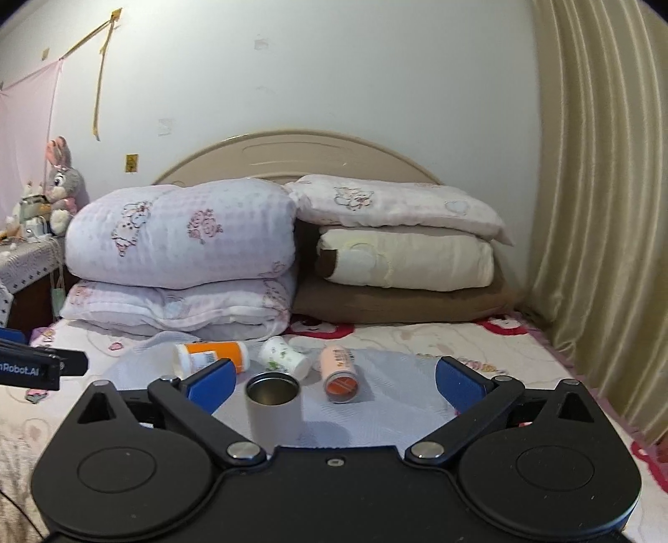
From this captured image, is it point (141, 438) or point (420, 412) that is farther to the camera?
point (420, 412)

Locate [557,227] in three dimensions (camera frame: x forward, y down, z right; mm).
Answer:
(996, -250, 892)

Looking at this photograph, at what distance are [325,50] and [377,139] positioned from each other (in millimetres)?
445

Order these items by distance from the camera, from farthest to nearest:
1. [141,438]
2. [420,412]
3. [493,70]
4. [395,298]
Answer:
[493,70], [395,298], [420,412], [141,438]

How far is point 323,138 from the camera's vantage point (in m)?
1.044

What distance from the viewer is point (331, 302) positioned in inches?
30.91

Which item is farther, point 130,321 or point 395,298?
point 395,298

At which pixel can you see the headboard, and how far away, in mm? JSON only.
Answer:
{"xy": [301, 153], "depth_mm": 1058}

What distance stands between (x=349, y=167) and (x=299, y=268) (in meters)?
0.454

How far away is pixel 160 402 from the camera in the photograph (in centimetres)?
7.1

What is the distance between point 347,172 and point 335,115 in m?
0.243

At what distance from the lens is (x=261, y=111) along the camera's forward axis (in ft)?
3.443

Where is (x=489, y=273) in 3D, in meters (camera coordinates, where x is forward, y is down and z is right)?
(0.768, -0.044, 0.415)

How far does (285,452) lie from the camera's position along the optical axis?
0.181ft

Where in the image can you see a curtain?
(606, 209)

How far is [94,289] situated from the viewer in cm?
61.6

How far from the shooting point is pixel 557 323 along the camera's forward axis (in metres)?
1.043

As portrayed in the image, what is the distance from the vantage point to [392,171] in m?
1.081

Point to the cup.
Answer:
[274, 403]

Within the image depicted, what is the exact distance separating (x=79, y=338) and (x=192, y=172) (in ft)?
2.488
